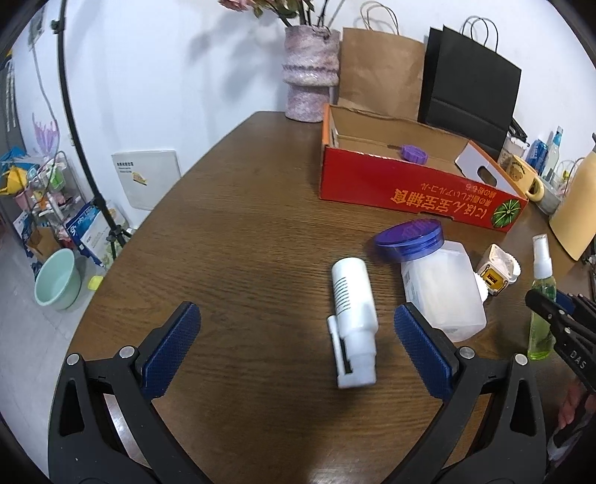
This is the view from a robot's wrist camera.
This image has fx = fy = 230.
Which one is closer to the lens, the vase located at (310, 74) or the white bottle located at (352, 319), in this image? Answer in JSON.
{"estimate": "white bottle"}

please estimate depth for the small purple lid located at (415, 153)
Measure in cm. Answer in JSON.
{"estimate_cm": 36.0}

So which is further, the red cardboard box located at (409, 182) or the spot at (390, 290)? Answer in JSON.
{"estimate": "red cardboard box located at (409, 182)"}

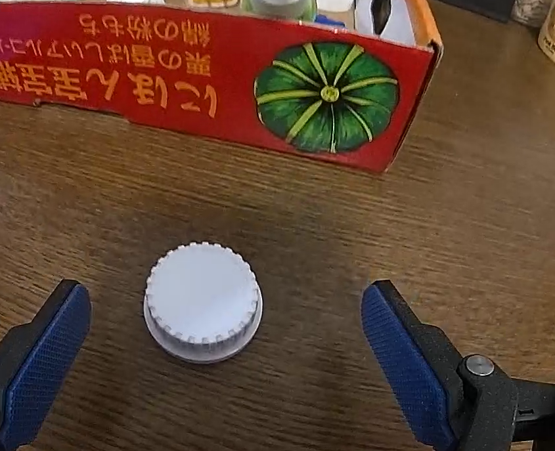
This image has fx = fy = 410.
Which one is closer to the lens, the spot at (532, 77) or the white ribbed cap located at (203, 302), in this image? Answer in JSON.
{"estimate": "white ribbed cap located at (203, 302)"}

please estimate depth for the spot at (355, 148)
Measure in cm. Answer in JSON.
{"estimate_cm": 17.7}

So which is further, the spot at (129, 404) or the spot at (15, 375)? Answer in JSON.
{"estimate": "spot at (129, 404)"}

